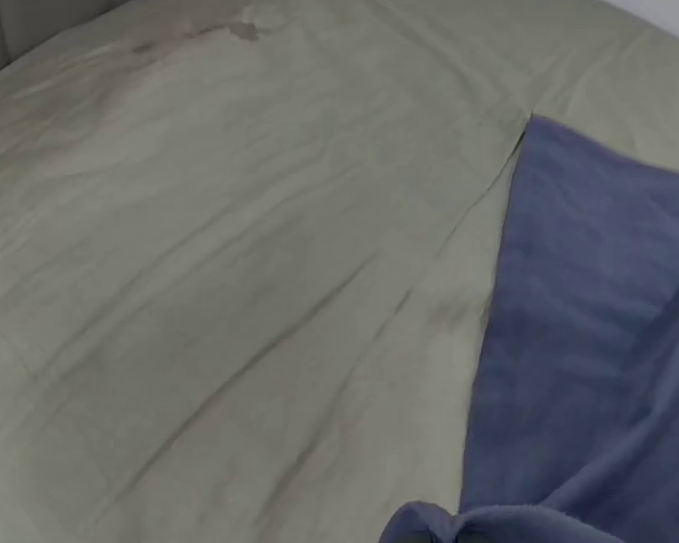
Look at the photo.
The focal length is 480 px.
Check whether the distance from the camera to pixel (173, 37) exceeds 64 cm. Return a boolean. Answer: false
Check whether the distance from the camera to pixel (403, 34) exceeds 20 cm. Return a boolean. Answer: true
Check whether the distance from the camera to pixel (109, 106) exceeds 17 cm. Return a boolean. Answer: true
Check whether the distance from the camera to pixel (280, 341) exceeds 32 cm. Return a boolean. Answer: false
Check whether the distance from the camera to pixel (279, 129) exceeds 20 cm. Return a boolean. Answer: true
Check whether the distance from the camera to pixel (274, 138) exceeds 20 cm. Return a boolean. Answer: true
